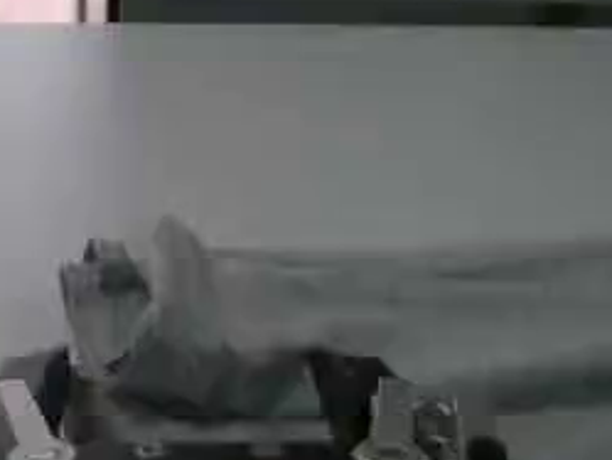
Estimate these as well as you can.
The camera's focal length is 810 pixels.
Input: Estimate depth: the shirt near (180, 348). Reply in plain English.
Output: Roughly 21.9 centimeters.
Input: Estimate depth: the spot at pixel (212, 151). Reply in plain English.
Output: The spot at pixel (212, 151) sits about 39.8 centimeters away.
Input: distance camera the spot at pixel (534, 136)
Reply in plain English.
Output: It's roughly 47.1 centimeters from the lens.
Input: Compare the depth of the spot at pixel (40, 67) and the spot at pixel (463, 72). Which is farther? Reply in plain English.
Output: Farther: the spot at pixel (463, 72)
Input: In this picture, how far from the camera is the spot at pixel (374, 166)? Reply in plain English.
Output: It's about 40.9 centimeters away.
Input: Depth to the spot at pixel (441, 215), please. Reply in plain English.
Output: Estimated at 36.6 centimeters.
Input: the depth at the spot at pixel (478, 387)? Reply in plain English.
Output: About 25.4 centimeters from the camera.
